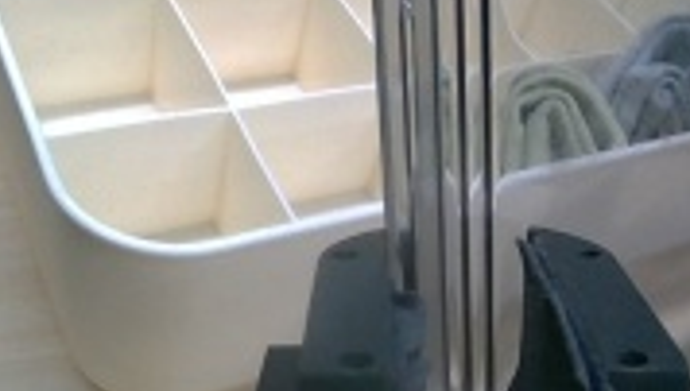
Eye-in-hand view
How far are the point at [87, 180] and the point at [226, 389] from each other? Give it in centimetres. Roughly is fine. Just about 7cm.
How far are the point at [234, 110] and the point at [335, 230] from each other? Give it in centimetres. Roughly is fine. Just about 7cm.
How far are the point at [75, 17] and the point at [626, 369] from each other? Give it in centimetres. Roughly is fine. Just about 24cm.
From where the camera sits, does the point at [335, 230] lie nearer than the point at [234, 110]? Yes.
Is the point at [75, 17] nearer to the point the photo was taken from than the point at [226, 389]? No.
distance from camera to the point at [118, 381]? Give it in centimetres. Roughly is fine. 21cm from the camera.
